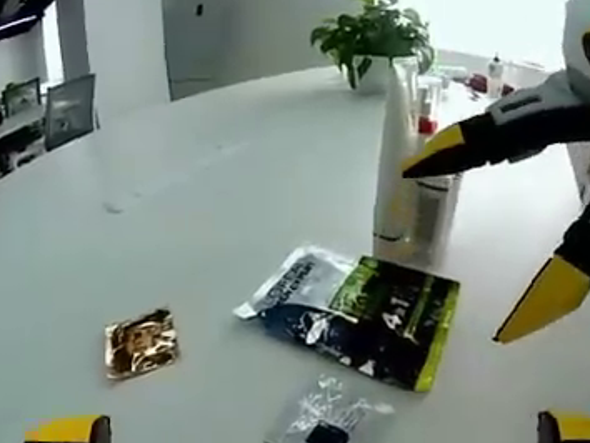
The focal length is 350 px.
Q1. in the picture, is the black-and-green packet down or up relative to the potted plant?
A1. Down.

Q2. Hey, can you tell me whether the black-and-green packet is closer to the camera or farther from it than the potted plant?
A2. Closer.

